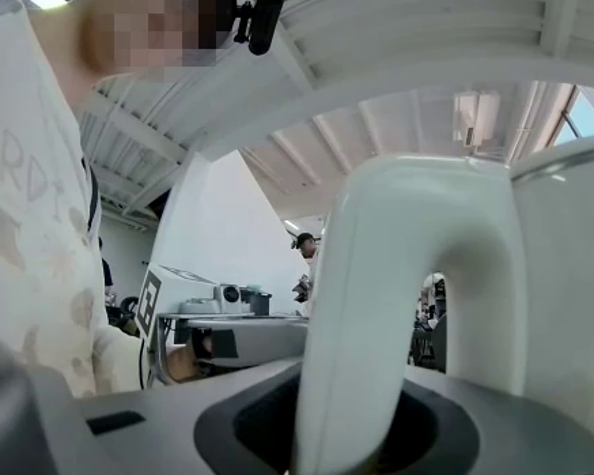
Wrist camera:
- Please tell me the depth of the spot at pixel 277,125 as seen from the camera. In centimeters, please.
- 182.5 centimeters
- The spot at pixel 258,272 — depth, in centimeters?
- 365.1 centimeters
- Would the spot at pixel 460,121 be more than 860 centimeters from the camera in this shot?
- No
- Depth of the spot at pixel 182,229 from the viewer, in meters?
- 2.148 meters
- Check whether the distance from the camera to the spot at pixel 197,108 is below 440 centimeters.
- Yes
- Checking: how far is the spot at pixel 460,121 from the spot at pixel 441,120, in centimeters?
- 87.2 centimeters
